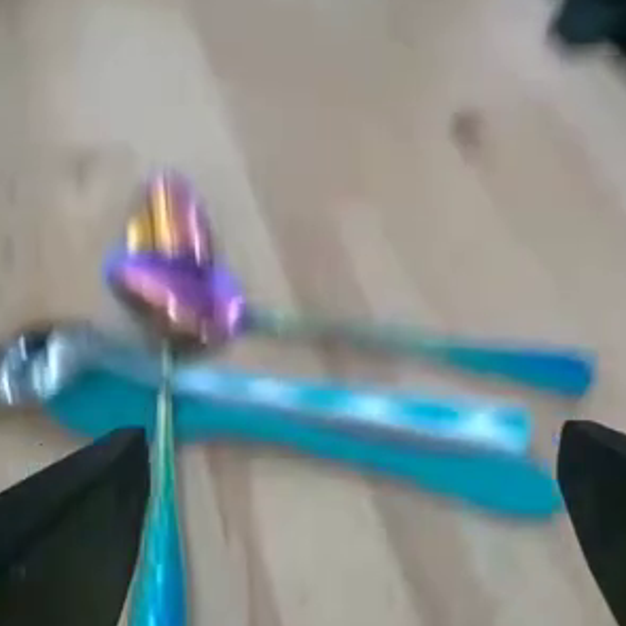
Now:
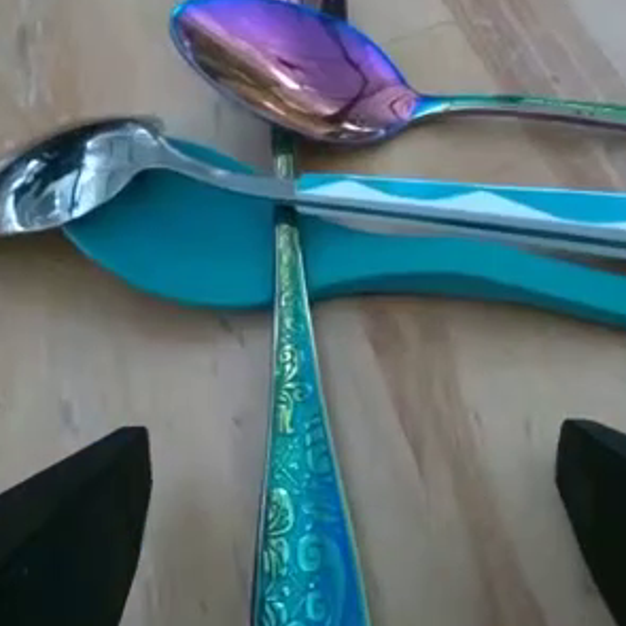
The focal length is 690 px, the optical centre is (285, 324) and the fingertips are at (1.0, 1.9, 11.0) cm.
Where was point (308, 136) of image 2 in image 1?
[180, 341]
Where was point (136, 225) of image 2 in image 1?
[79, 396]
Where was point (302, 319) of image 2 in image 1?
[168, 455]
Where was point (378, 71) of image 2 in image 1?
[223, 302]
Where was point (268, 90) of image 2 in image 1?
[156, 317]
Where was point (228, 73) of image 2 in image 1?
[134, 307]
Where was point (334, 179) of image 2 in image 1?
[190, 372]
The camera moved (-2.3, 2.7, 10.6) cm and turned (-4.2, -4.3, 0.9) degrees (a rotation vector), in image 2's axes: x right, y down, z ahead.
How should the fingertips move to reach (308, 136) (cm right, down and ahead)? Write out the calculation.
Same point in image 1: (180, 341)
Lens distortion: small
With the camera's turn undone = (180, 341) rotated by (4.2, 4.3, -0.9) degrees = (232, 292)
Shift in y = 292 - 136 = 156 px
Pixels from centre = 292 - 324 = -32 px
Depth = (focal length * move down - pixels from centre * move ahead) / shift = (690 * 2.7 - (-32) * 10.6) / 156 = (1863 - (-339.2)) / 156 = 2202.2 / 156 = 14.1 cm
Right of the camera = (x - centre x) * depth / focal length = (308 - 285) * 14.1 / 690 = 0.5 cm
Down from the camera = (y - centre y) * depth / focal length = (136 - 324) * 14.1 / 690 = -3.8 cm
Offset = (right, down, depth) - fingertips = (0.5, -3.8, 14.1) - (1.0, 1.9, 11.0) = (-0.5, -5.7, 3.1) cm
Would the fingertips close on that exact spot? no
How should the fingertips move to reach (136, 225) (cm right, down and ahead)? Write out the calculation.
Same point in image 1: (79, 396)
Lens distortion: small
With the camera's turn undone = (79, 396) rotated by (4.2, 4.3, -0.9) degrees = (136, 347)
Shift in y = 347 - 225 = 122 px
Pixels from centre = 347 - 324 = 23 px
Depth = (focal length * move down - pixels from centre * move ahead) / shift = (690 * 2.7 - 23 * 10.6) / 122 = (1863 - 243.8) / 122 = 1619.2 / 122 = 13.3 cm
Right of the camera = (x - centre x) * depth / focal length = (136 - 285) * 13.3 / 690 = -2.9 cm
Down from the camera = (y - centre y) * depth / focal length = (225 - 324) * 13.3 / 690 = -1.9 cm
Offset = (right, down, depth) - fingertips = (-2.9, -1.9, 13.3) - (1.0, 1.9, 11.0) = (-3.9, -3.8, 2.3) cm
Would the fingertips close on that exact spot? no
